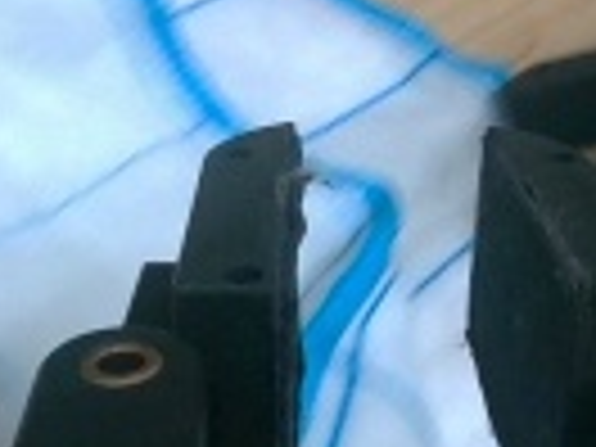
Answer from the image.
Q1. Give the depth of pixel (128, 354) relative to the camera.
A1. 75 millimetres

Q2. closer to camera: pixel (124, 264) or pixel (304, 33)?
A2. Pixel (124, 264)

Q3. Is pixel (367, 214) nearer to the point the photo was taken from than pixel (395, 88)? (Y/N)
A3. Y

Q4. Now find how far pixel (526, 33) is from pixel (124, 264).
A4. 140 millimetres

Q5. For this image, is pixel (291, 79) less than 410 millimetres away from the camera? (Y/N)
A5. Y

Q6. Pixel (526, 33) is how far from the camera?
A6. 272 millimetres

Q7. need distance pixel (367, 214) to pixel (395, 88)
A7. 47 millimetres

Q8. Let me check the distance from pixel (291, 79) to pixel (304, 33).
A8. 17 millimetres

